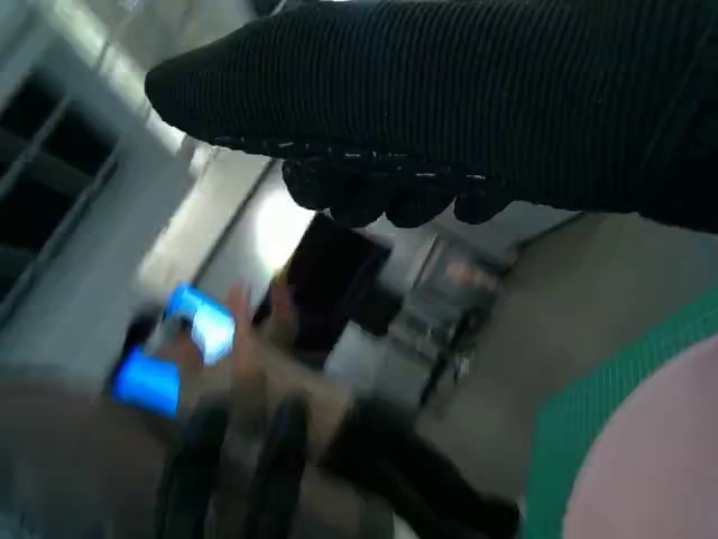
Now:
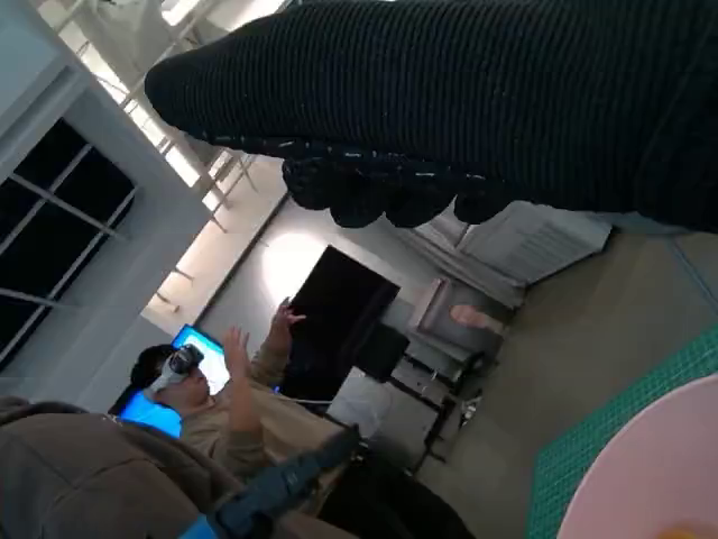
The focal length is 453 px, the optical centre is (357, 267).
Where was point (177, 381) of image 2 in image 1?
[170, 346]
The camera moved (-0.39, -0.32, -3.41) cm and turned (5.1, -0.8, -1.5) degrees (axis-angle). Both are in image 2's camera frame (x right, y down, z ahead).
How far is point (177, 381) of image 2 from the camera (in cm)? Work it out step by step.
Same point in image 1: (170, 346)
Lens distortion: small
Without the rotation = (170, 346) rotated by (-5.1, 0.8, 1.5) degrees = (171, 383)
Disparity in x = 171 - 177 = -6 px, too small to triangulate
Estimated depth ≈ 118.1 cm
